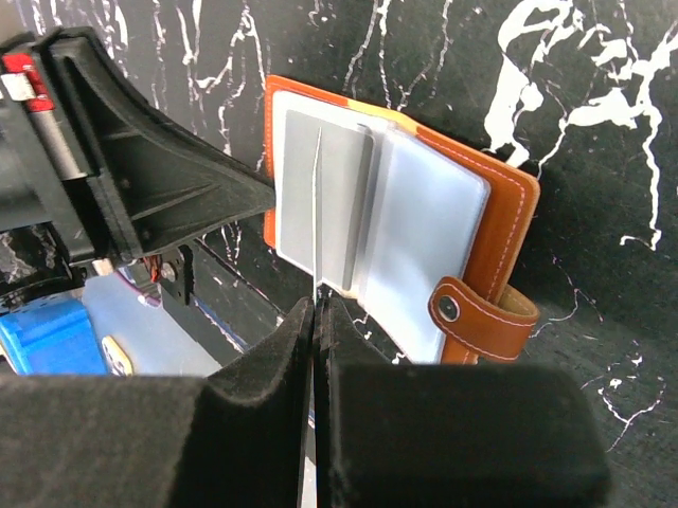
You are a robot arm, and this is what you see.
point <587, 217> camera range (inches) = 5.7
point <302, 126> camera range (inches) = 8.0
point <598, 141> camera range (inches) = 5.3
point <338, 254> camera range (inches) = 8.6
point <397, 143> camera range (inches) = 6.7
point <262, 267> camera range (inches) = 11.6
